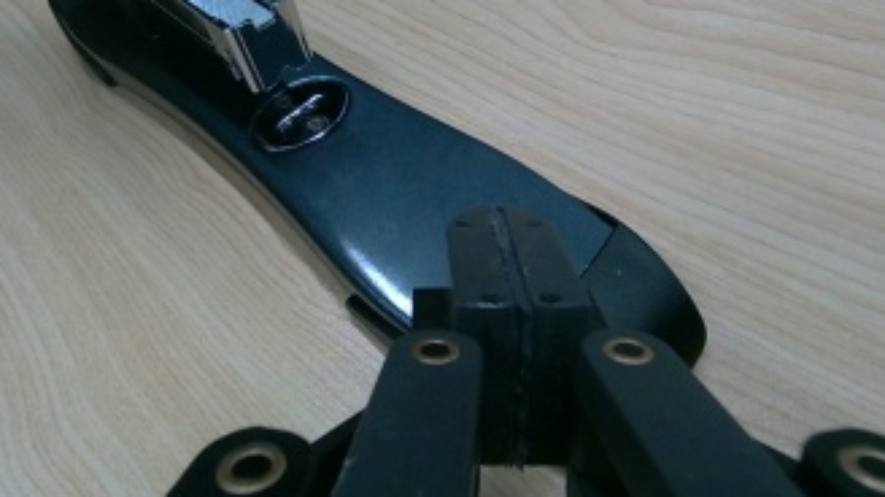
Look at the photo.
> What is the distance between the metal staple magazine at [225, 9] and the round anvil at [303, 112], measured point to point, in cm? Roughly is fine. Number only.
3
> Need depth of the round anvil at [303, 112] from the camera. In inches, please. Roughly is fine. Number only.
6
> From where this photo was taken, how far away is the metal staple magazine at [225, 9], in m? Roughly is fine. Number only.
0.14
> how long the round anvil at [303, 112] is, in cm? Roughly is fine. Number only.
3
